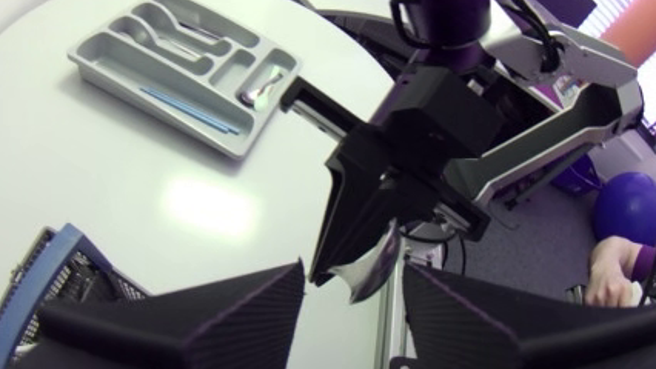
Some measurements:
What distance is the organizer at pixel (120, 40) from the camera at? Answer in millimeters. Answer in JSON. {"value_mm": 479}
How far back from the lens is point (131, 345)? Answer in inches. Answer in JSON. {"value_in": 1.6}
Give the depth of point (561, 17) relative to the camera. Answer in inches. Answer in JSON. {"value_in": 55.0}
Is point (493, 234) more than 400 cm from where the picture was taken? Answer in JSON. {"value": false}
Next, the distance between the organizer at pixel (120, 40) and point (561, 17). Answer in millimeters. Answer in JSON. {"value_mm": 1942}
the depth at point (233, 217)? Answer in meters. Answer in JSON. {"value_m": 0.466}
